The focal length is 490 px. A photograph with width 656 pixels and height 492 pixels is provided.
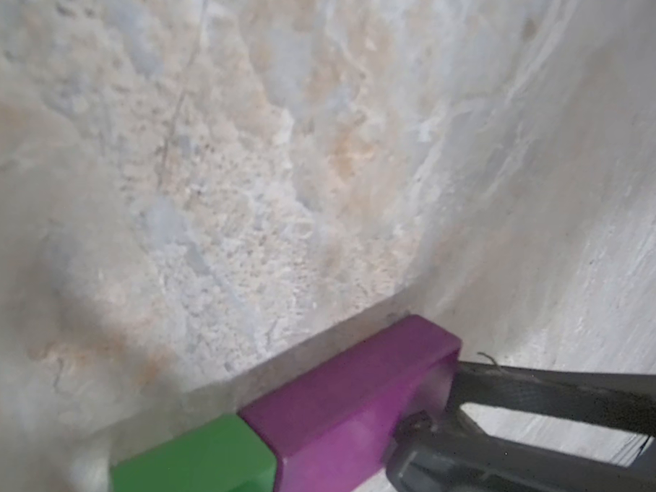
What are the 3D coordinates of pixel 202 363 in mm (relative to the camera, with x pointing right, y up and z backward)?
(-23, -20, -84)

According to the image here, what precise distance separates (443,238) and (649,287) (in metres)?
0.222

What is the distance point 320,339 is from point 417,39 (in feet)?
0.188

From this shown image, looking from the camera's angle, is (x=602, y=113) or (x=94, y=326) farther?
(x=602, y=113)

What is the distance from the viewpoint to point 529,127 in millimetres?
137

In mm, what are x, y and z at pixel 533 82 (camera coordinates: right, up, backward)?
(44, 34, -130)

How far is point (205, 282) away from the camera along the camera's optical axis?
0.253 feet

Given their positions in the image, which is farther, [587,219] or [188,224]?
[587,219]

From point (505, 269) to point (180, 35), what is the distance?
129 mm

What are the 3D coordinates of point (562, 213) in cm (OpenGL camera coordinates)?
(6.9, 0.9, -17.7)

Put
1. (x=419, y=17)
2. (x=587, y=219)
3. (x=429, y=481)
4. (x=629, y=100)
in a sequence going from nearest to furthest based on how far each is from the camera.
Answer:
(x=419, y=17) < (x=429, y=481) < (x=629, y=100) < (x=587, y=219)

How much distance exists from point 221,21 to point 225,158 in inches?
0.68

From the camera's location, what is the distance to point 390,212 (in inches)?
4.26

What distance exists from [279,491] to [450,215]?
0.071 m

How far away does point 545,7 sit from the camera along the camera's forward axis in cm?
12.0

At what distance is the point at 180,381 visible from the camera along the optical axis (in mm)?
81

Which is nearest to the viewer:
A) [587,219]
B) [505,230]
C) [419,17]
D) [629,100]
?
[419,17]

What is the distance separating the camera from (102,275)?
0.062m

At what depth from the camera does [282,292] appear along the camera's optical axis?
0.304 ft

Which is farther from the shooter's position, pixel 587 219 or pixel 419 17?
pixel 587 219

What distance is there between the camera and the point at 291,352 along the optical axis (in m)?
0.103

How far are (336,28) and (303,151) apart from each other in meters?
0.018

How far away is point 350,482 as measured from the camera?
116 millimetres
